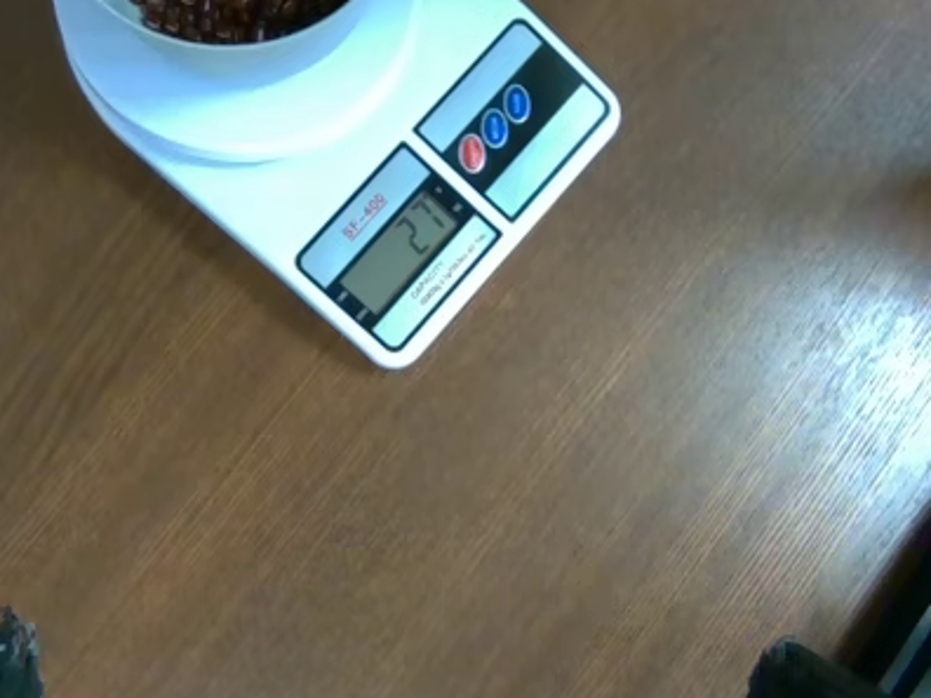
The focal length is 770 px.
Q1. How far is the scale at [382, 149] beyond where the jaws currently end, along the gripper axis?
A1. 9.9 in

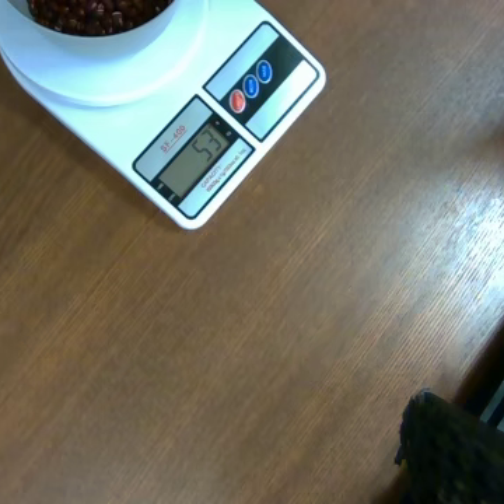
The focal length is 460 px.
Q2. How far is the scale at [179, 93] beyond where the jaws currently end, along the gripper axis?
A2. 10.0 in

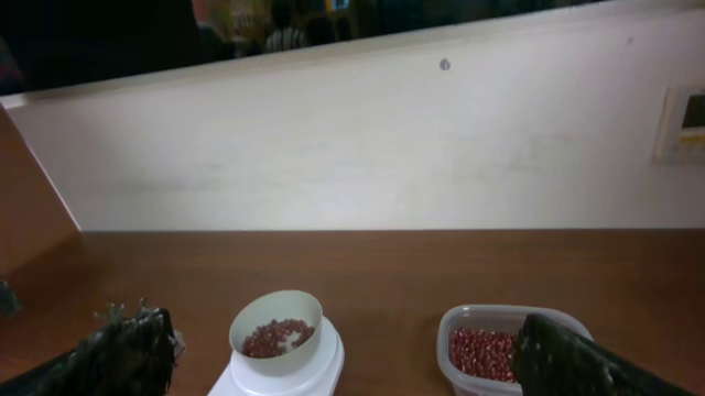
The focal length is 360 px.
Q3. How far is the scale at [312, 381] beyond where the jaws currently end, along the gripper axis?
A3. 8.9 in

